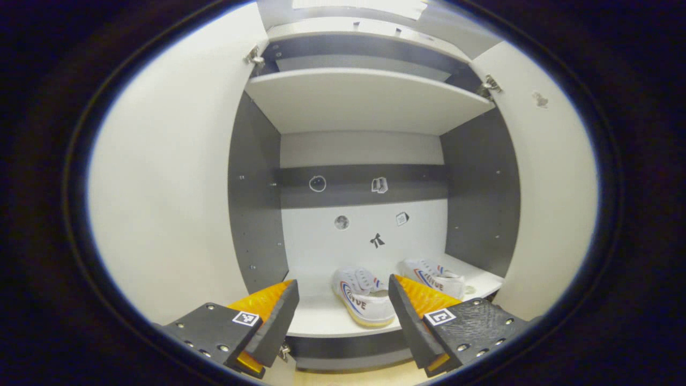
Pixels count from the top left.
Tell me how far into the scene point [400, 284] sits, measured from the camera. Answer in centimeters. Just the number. 12.4
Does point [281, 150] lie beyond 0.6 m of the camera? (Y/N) N
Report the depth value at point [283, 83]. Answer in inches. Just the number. 8.5
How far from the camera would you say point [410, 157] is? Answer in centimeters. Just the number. 46.8
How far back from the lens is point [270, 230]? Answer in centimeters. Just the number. 32.8
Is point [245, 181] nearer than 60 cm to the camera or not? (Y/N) Y
